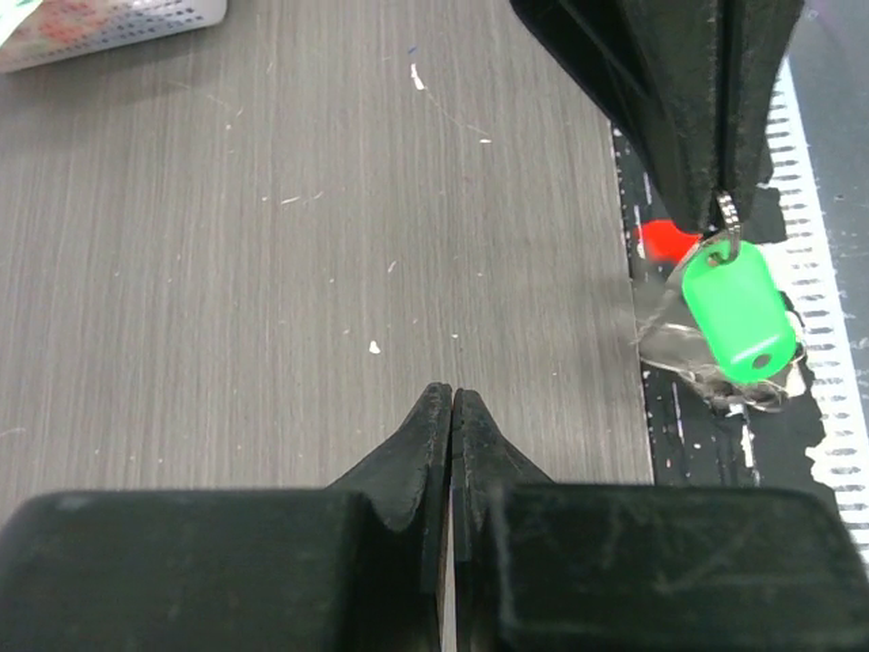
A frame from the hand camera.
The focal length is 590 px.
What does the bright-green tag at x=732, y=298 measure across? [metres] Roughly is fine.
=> 0.02 m wide.
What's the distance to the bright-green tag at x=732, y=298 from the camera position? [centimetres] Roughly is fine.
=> That's 15 cm.
